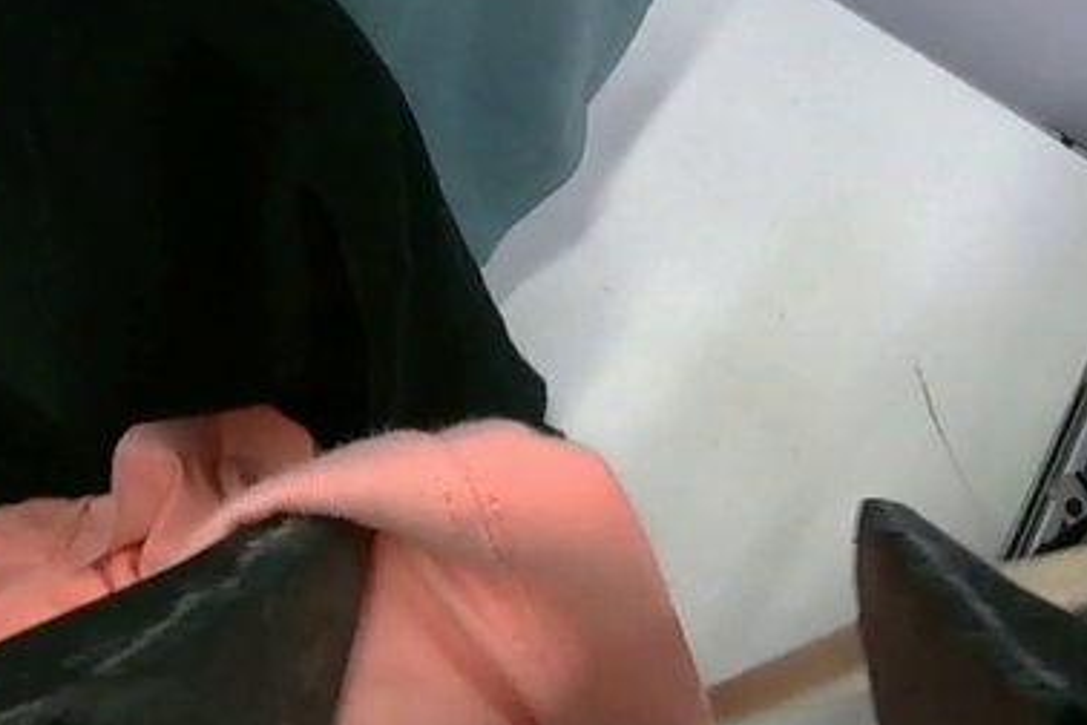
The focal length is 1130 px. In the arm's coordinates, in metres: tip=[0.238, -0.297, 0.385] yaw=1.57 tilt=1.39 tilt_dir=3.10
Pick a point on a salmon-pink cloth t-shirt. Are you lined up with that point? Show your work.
Salmon-pink cloth t-shirt: at (507, 599)
Spot straight below the gripper: (603, 519)
Offset right in the picture ≈ -0.012 m
Offset up in the picture ≈ -0.012 m
Picture right, in the arm's axes = (cos(yaw), sin(yaw)) = (cos(1.57), sin(1.57)) = (0.001, 1.000)
Picture up, in the arm's axes = (-sin(yaw), cos(yaw)) = (-1.000, 0.001)
Move = offset right * picture right + offset up * picture up = -0.012 * (0.001, 1.000) + (-0.012) * (-1.000, 0.001) = (0.012, -0.012) m
Target = tip + move = (0.238, -0.297) + (0.012, -0.012) = (0.250, -0.309) m
Distance to move = sqrt(0.012^2 + (-0.012)^2) = 0.017 m
Lined up (within 0.02 m)? 0.017 < 0.02, so yes
